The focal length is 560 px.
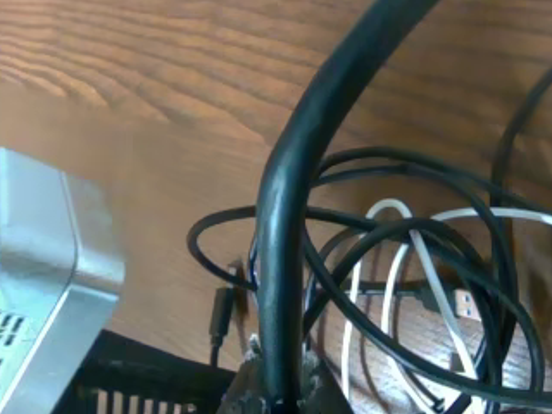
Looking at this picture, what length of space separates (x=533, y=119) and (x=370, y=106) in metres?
0.079

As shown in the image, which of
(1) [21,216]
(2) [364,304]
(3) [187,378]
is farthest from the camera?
(2) [364,304]

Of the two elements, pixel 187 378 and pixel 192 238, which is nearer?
pixel 187 378

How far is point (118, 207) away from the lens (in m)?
0.406

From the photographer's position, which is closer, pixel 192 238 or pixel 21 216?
pixel 21 216

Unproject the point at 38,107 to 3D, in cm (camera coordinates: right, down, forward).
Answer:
(-20.7, -8.6, 48.6)

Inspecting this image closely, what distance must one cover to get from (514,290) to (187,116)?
229 millimetres

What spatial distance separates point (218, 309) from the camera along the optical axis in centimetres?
33.3

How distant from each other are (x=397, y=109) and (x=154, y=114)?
18.4 centimetres

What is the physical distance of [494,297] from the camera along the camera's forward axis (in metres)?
0.226

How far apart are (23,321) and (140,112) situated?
31.7 cm

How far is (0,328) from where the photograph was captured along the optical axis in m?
0.095

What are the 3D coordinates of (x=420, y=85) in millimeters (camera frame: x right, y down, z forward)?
(68, -58, 266)

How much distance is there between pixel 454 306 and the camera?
0.808 feet

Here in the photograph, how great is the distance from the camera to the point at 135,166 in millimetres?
397

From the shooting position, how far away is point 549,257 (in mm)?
226

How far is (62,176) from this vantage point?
11.7 cm

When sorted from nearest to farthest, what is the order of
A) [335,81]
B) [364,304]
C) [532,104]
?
[335,81]
[532,104]
[364,304]

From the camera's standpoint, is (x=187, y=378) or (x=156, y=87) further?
(x=156, y=87)

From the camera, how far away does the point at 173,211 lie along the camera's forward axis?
1.212 ft

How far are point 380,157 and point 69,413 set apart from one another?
181 millimetres

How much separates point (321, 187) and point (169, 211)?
0.398 ft

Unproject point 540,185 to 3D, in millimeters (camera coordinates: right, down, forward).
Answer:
(109, -9, 229)
